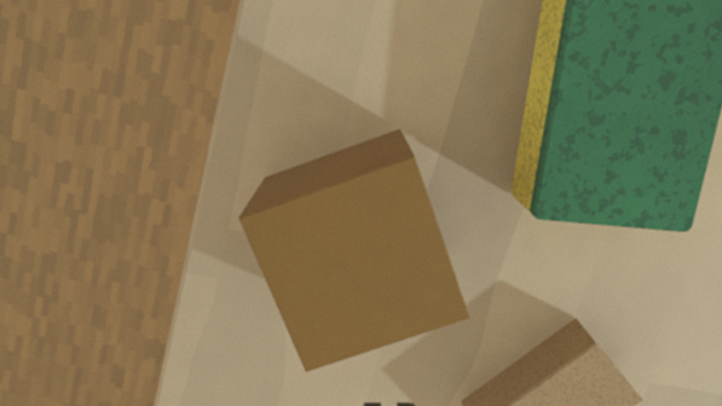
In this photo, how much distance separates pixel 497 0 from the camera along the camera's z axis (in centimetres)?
21.5

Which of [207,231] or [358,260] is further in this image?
[207,231]

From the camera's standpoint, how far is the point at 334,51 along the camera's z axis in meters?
0.219

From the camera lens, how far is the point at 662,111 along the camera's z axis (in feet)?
0.637

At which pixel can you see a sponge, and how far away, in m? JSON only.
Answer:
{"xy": [625, 100], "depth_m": 0.193}

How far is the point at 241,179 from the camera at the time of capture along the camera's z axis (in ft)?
0.760

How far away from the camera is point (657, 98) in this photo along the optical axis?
0.193 m

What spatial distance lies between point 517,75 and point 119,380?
1.219 m

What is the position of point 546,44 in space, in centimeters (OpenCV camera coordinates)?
(6.4, -5.5, 20.5)

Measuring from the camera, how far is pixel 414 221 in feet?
0.585

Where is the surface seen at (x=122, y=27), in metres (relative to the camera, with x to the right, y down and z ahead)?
(-0.419, -0.309, 1.040)

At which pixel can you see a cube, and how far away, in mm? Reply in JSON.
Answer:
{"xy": [353, 251], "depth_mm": 181}

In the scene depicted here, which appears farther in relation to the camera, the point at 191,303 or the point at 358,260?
the point at 191,303

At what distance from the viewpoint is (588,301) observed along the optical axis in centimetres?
24.7

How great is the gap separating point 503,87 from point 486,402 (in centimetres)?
12.8

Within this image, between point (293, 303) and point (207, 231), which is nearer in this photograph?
point (293, 303)

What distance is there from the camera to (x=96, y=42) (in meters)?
1.046

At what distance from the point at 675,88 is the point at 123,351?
121.9 cm

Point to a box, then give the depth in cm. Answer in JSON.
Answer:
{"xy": [556, 382], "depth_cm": 23.2}

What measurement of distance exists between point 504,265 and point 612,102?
8.0 cm
